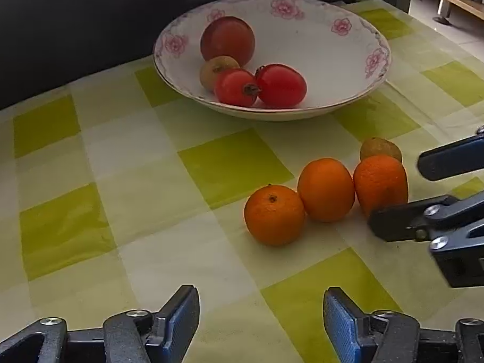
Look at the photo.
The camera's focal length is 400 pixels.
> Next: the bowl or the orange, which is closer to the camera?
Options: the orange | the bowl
the orange
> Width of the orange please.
3 cm
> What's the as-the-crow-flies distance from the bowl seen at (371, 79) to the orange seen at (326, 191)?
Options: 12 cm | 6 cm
12 cm
